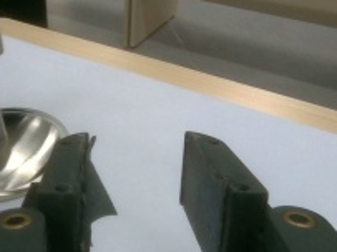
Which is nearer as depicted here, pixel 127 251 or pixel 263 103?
pixel 127 251

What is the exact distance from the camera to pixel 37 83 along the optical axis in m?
0.46

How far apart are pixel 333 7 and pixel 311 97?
38.4 cm

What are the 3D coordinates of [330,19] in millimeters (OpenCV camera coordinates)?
(620, -416, 1553)

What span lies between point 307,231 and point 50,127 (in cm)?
35.1

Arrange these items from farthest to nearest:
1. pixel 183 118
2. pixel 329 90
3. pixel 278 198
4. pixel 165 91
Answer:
pixel 329 90 → pixel 165 91 → pixel 183 118 → pixel 278 198

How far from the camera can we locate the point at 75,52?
566 mm

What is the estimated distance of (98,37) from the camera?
6.652 feet

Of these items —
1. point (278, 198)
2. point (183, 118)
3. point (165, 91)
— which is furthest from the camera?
point (165, 91)

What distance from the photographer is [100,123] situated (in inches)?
16.14

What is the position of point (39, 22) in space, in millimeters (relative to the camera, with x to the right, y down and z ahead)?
(-540, -435, 1448)

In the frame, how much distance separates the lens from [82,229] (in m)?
0.08

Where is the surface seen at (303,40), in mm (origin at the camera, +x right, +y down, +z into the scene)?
(733, -476, 2194)

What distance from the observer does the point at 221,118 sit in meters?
0.44

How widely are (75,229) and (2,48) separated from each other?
0.34 meters

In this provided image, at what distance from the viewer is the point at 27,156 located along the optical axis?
0.35m

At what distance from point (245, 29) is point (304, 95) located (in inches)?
27.86

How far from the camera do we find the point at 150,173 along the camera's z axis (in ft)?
1.17

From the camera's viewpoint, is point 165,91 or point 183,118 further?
point 165,91

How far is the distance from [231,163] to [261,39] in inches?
86.58

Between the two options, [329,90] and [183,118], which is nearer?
[183,118]

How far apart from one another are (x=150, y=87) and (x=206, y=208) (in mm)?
400

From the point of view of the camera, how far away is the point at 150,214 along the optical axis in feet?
1.04
